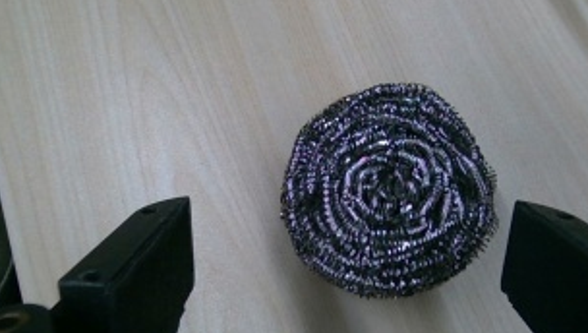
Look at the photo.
### Which is at a greater distance from the camera, point [105, 285] or point [117, 206]? Tell me briefly.
I'd go with point [117, 206].

### Which is at a greater distance from the camera, point [426, 287] or point [153, 264]? Tell me briefly.
I'd go with point [426, 287].

### Which is at a greater distance from the camera, point [474, 252] or point [10, 169]? Tell me briefly.
I'd go with point [10, 169].

### Give an estimate of the distance between point [10, 169] and point [474, 252]. Give it in cm. Tell me briefly.
Around 16.7 cm, point to point.

### How far is point [352, 121] from where the picture was taken (cm)? Tell me briefly.
Looks like 11.4 cm.

### How distant is point [426, 287] from point [352, 121] (cm)? Tell me briefly.
Around 4.8 cm.

